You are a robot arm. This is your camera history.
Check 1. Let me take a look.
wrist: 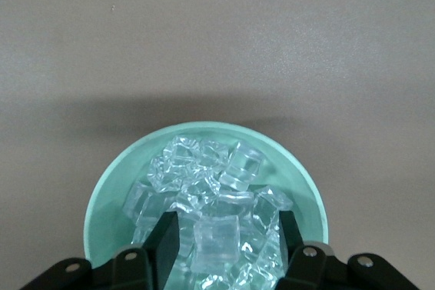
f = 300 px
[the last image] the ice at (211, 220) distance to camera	194 millimeters
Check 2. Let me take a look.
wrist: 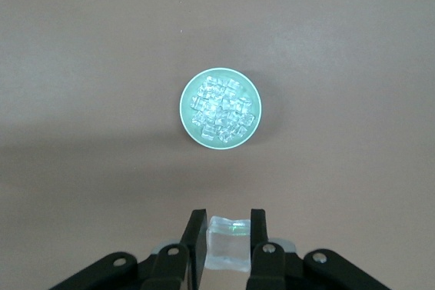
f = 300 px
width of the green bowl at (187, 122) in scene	136 millimeters
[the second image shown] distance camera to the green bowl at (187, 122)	503 millimeters
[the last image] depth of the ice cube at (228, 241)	156 millimeters
